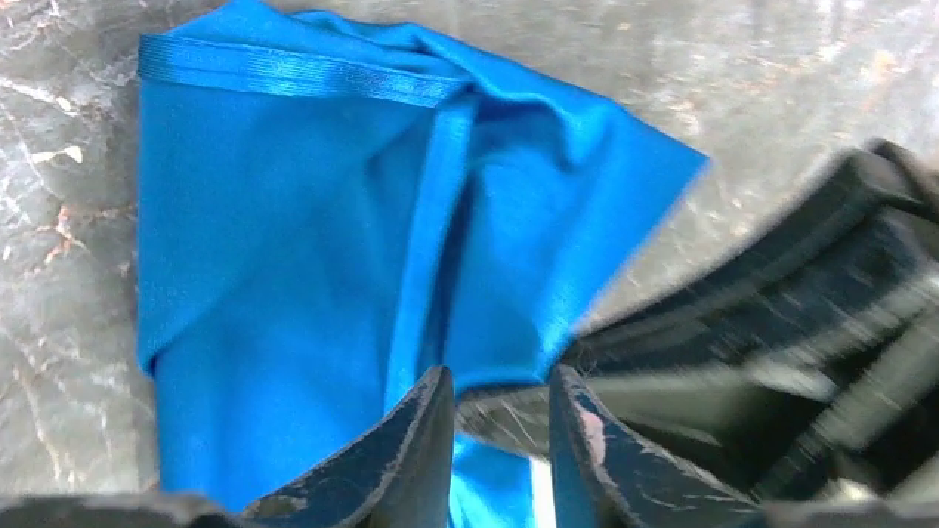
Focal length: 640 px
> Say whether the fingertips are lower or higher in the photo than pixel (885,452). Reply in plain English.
In the photo, the fingertips appear higher than pixel (885,452).
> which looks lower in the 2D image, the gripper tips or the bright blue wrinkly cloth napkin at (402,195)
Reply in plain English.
The gripper tips are lower in the 2D image.
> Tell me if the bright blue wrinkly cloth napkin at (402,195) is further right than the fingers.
no
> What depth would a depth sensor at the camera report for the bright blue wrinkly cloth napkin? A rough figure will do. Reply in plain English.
The bright blue wrinkly cloth napkin sits about 17 cm away.
